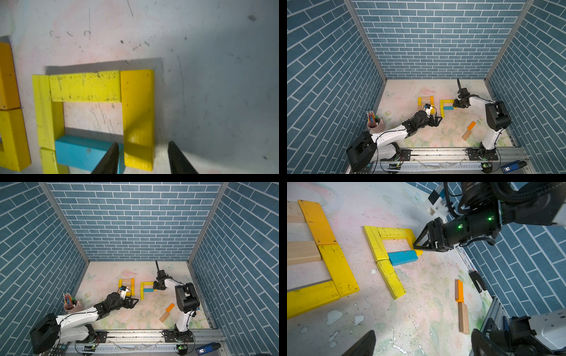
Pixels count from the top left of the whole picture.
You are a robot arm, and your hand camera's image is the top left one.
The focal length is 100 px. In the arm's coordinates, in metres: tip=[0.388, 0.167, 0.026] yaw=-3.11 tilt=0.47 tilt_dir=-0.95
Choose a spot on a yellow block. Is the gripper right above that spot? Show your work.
Yellow block: pixel (137, 112)
Going straight down, the gripper lands at: (141, 145)
Offset right in the image ≈ -0.004 m
Offset up in the image ≈ 0.030 m
Image right, in the arm's axes = (cos(yaw), sin(yaw)) = (cos(-3.11), sin(-3.11)) = (-1.000, -0.032)
Image up, in the arm's axes = (-sin(yaw), cos(yaw)) = (0.032, -1.000)
Move = offset right × image right + offset up × image up = -0.004 × (-1.000, -0.032) + 0.030 × (0.032, -1.000) = (0.005, -0.030) m
Target = tip + move = (0.388, 0.167) + (0.005, -0.030) = (0.393, 0.137) m
Length of the move = √(0.005² + (-0.030)²) = 0.030 m
Lined up (within 0.02 m)? 0.030 ≥ 0.02, so no
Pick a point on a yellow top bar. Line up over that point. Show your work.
Yellow top bar: pixel (85, 87)
Going straight down, the gripper lands at: (141, 145)
Offset right in the image ≈ -0.062 m
Offset up in the image ≈ 0.052 m
Image right, in the arm's axes = (cos(yaw), sin(yaw)) = (cos(-3.11), sin(-3.11)) = (-1.000, -0.032)
Image up, in the arm's axes = (-sin(yaw), cos(yaw)) = (0.032, -1.000)
Move = offset right × image right + offset up × image up = -0.062 × (-1.000, -0.032) + 0.052 × (0.032, -1.000) = (0.064, -0.050) m
Target = tip + move = (0.388, 0.167) + (0.064, -0.050) = (0.452, 0.117) m
Length of the move = √(0.064² + (-0.050)²) = 0.081 m
Lined up to begin with (within 0.02 m)? 0.081 ≥ 0.02, so no
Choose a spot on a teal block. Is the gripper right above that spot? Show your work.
Teal block: pixel (84, 150)
Going straight down, the gripper lands at: (141, 145)
Offset right in the image ≈ -0.069 m
Offset up in the image ≈ -0.018 m
Image right, in the arm's axes = (cos(yaw), sin(yaw)) = (cos(-3.11), sin(-3.11)) = (-1.000, -0.032)
Image up, in the arm's axes = (-sin(yaw), cos(yaw)) = (0.032, -1.000)
Move = offset right × image right + offset up × image up = -0.069 × (-1.000, -0.032) + (-0.018) × (0.032, -1.000) = (0.068, 0.020) m
Target = tip + move = (0.388, 0.167) + (0.068, 0.020) = (0.456, 0.187) m
Length of the move = √(0.068² + 0.020²) = 0.071 m
Lined up (within 0.02 m)? 0.071 ≥ 0.02, so no
